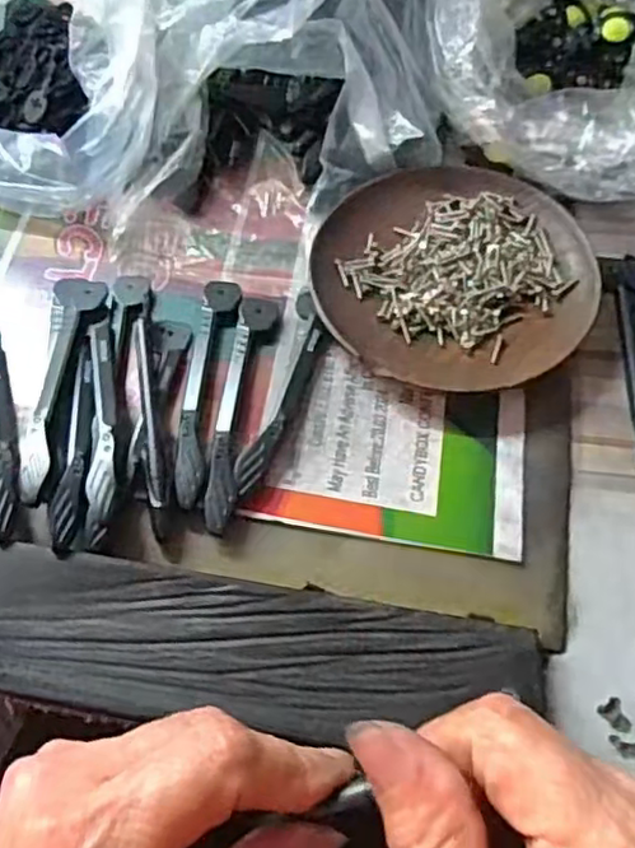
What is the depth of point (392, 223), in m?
0.321
